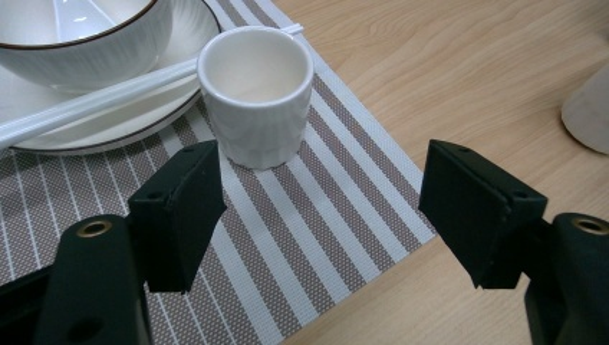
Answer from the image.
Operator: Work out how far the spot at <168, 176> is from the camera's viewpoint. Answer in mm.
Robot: 83
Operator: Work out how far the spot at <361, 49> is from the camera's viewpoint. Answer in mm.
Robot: 287
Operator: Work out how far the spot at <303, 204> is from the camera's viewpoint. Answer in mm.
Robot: 207
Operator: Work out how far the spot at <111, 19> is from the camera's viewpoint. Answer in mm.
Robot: 223
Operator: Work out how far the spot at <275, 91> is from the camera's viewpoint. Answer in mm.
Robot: 205
